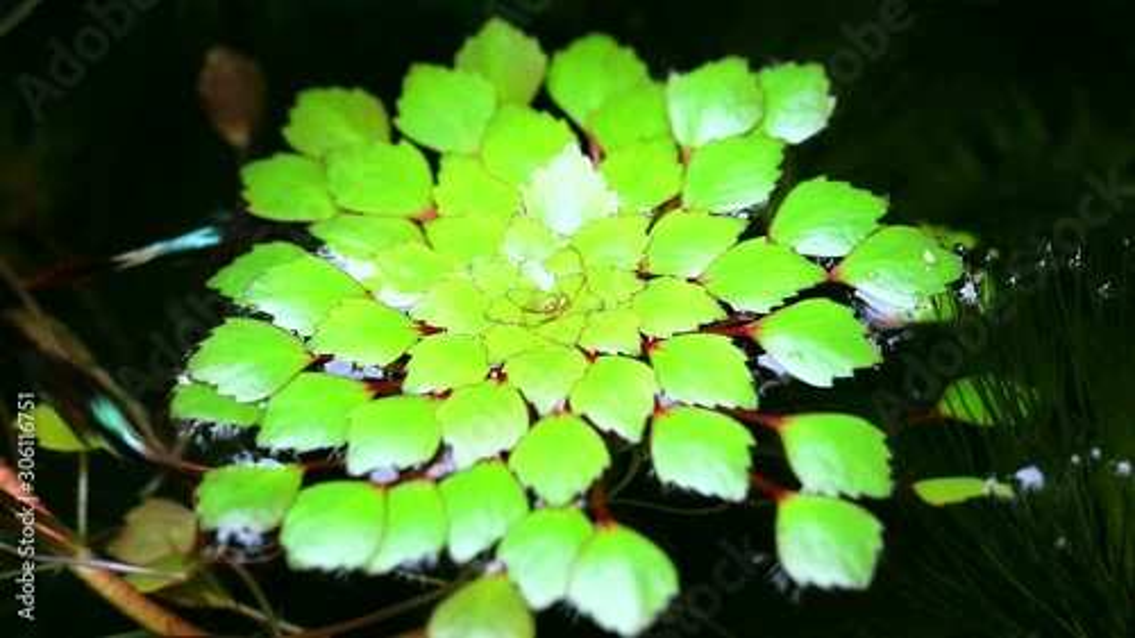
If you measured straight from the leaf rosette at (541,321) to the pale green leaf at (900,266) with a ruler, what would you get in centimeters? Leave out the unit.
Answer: 5.2
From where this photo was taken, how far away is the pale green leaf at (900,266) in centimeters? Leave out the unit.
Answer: 27.9
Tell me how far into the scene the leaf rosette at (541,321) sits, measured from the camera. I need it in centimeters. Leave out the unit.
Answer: 27.3
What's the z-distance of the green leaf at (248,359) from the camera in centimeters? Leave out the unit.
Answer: 27.0
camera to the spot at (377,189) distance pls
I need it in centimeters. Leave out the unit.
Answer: 29.5
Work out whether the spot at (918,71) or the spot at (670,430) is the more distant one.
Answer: spot at (918,71)
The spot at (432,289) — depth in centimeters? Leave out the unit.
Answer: 27.8
